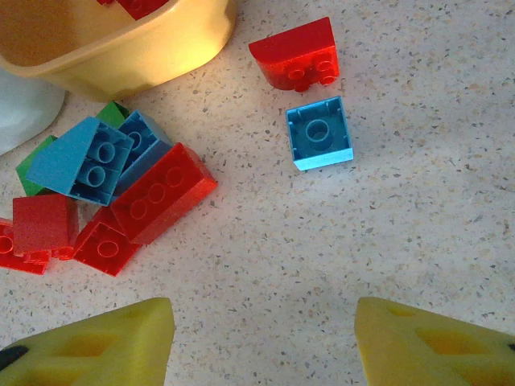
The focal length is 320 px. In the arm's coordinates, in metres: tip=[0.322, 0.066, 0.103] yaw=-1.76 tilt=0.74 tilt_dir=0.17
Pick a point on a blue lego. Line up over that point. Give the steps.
Blue lego: pixel (317, 125)
Spot straight below the gripper: (313, 290)
Error right in the image ≈ 0.010 m
Error up in the image ≈ 0.091 m
Image right, in the arm's axes = (cos(yaw), sin(yaw)) = (cos(-1.76), sin(-1.76)) = (-0.188, -0.982)
Image up, in the arm's axes = (-sin(yaw), cos(yaw)) = (0.982, -0.188)
Move = error right * image right + error up * image up = 0.010 * (-0.188, -0.982) + 0.091 * (0.982, -0.188) = (0.087, -0.027) m
Target = tip + move = (0.322, 0.066) + (0.087, -0.027) = (0.409, 0.039) m
Length of the move = sqrt(0.087^2 + (-0.027)^2) = 0.091 m
Lined up to begin with (within 0.02 m)? 0.091 >= 0.02, so no
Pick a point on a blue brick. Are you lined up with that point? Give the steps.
Blue brick: pixel (153, 144)
Spot straight below the gripper: (313, 290)
Error right in the image ≈ -0.094 m
Error up in the image ≈ 0.091 m
Image right, in the arm's axes = (cos(yaw), sin(yaw)) = (cos(-1.76), sin(-1.76)) = (-0.188, -0.982)
Image up, in the arm's axes = (-sin(yaw), cos(yaw)) = (0.982, -0.188)
Move = error right * image right + error up * image up = -0.094 * (-0.188, -0.982) + 0.091 * (0.982, -0.188) = (0.107, 0.075) m
Target = tip + move = (0.322, 0.066) + (0.107, 0.075) = (0.429, 0.141) m
Length of the move = sqrt(0.107^2 + 0.075^2) = 0.131 m
Lined up (within 0.02 m)? 0.131 >= 0.02, so no
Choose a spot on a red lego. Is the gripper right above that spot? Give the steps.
Red lego: pixel (298, 58)
Spot straight below the gripper: (313, 290)
Error right in the image ≈ 0.004 m
Error up in the image ≈ 0.125 m
Image right, in the arm's axes = (cos(yaw), sin(yaw)) = (cos(-1.76), sin(-1.76)) = (-0.188, -0.982)
Image up, in the arm's axes = (-sin(yaw), cos(yaw)) = (0.982, -0.188)
Move = error right * image right + error up * image up = 0.004 * (-0.188, -0.982) + 0.125 * (0.982, -0.188) = (0.122, -0.027) m
Target = tip + move = (0.322, 0.066) + (0.122, -0.027) = (0.444, 0.039) m
Length of the move = sqrt(0.122^2 + (-0.027)^2) = 0.125 m
Lined up (within 0.02 m)? 0.125 >= 0.02, so no
